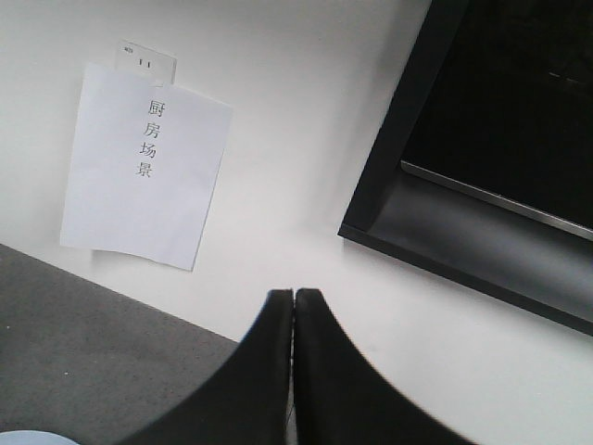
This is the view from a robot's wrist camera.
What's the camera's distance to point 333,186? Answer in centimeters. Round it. Roughly 67 cm.
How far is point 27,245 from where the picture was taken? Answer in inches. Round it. Looks like 33 in.
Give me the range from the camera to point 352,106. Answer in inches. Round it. Looks like 24 in.
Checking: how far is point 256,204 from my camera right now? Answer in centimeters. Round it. Depth: 71 cm.
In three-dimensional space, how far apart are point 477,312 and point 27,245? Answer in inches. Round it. They're about 31 in apart.
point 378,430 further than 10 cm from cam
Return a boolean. False
